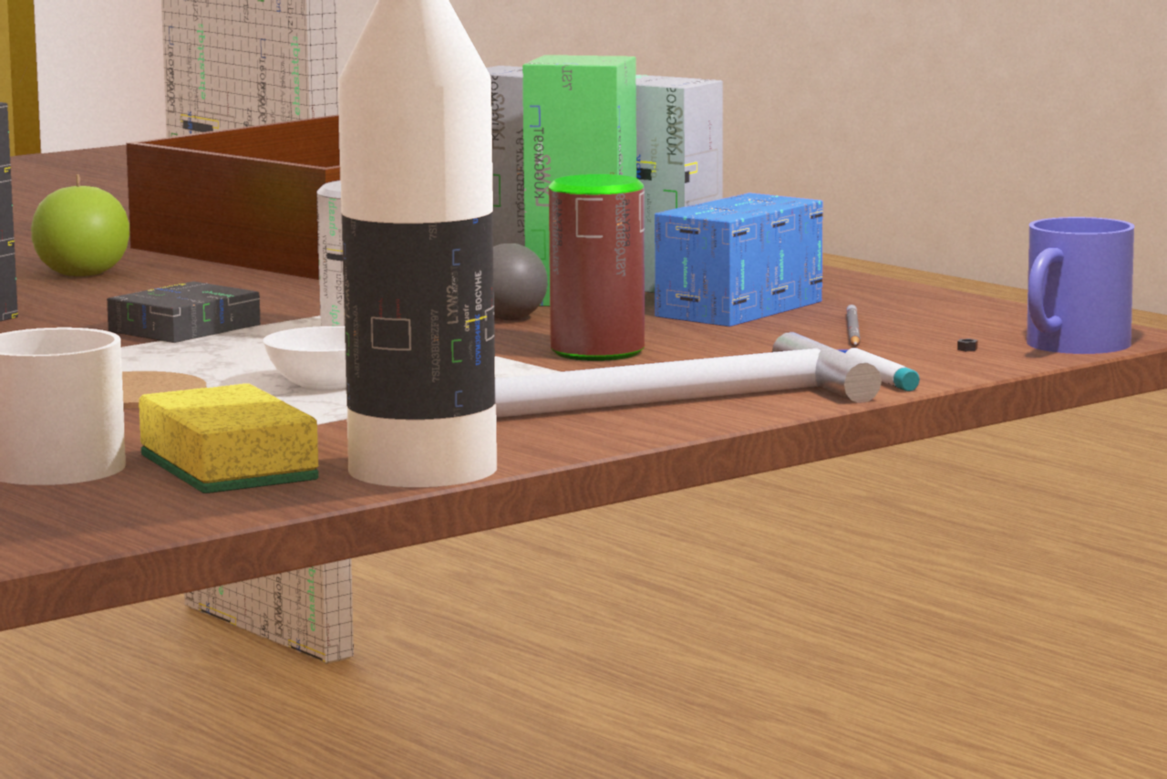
- Farther one, the bowl at [310, 356] or point [494, 88]?
= point [494, 88]
- the depth at the sponge at [228, 438], in meters? Roughly is fine. Just the number.
= 1.8
- Where along the depth axis is the nut at [967, 345], counting from the camera, in meters? Roughly is fine. Just the number.
= 2.2
